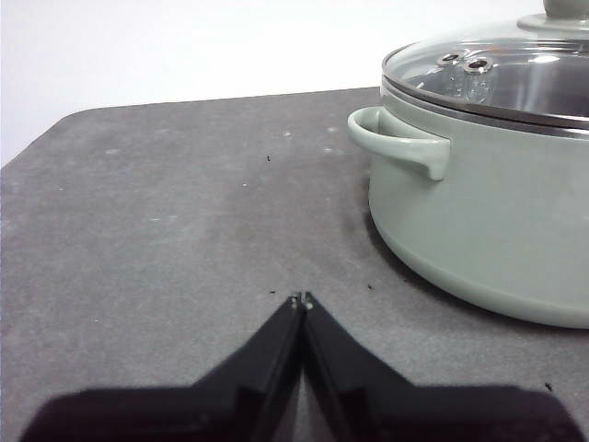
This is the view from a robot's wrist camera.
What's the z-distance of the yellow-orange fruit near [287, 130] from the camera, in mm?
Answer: No yellow-orange fruit in this image.
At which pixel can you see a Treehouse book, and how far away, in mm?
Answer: No Treehouse book in view.
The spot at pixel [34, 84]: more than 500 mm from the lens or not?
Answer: Yes.
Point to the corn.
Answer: Not found.
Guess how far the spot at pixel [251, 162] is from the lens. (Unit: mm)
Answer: 505 mm.
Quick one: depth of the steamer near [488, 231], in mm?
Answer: 234 mm.
